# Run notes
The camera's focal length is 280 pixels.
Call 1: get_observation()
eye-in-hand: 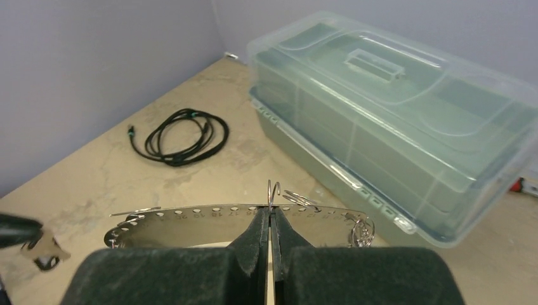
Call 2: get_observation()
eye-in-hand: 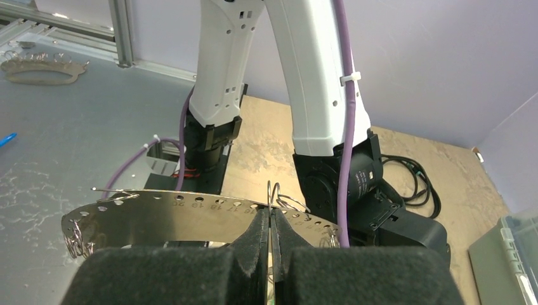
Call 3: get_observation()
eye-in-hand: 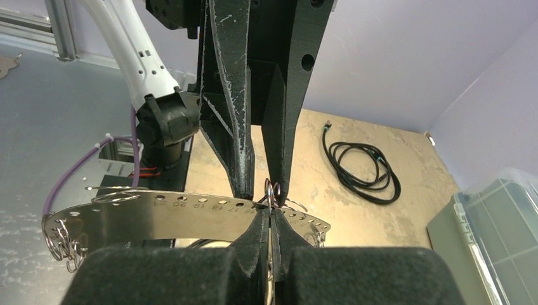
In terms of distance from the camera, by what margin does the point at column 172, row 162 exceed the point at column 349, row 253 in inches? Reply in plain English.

The depth of the point at column 172, row 162 minus the depth of the point at column 349, row 253 comes out to 18.0 inches.

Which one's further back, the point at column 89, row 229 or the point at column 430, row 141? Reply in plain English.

Ranking the point at column 89, row 229 and the point at column 430, row 141 by depth, the farther comes out as the point at column 430, row 141.

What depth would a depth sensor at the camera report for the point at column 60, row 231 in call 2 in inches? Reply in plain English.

In camera coordinates, the point at column 60, row 231 in call 2 has a depth of 15.7 inches.

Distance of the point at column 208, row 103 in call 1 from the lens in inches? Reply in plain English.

The camera is separated from the point at column 208, row 103 in call 1 by 28.7 inches.

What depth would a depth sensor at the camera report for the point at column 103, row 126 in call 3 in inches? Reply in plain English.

Measured from the camera, the point at column 103, row 126 in call 3 is 20.6 inches away.

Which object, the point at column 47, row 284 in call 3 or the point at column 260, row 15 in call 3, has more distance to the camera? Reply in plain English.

As for the point at column 47, row 284 in call 3 and the point at column 260, row 15 in call 3, the farther away is the point at column 47, row 284 in call 3.

